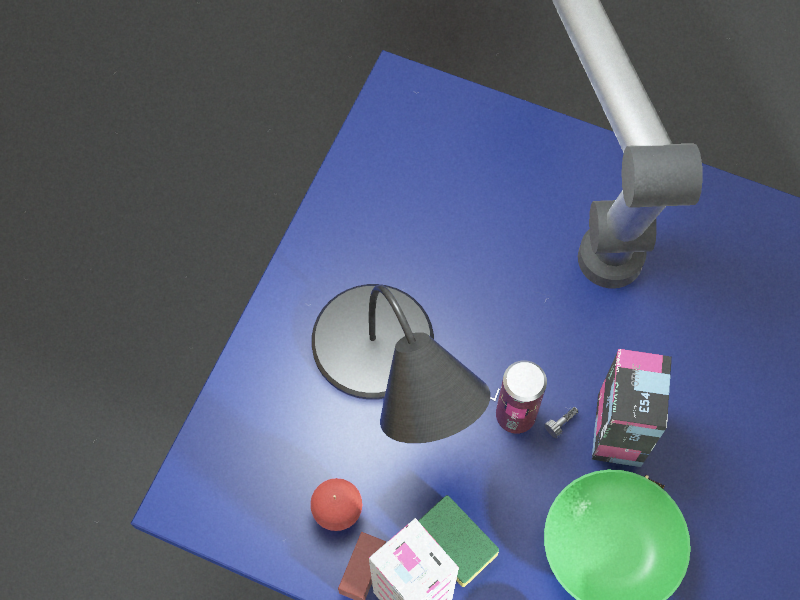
the sponge at <459, 539> depth (from camera) (m):
1.42
depth at point <34, 388> (m):
2.19
farther item, point <394, 377> vs point <140, 31>:
point <140, 31>
the can at <520, 396> camera distance (m):
1.38
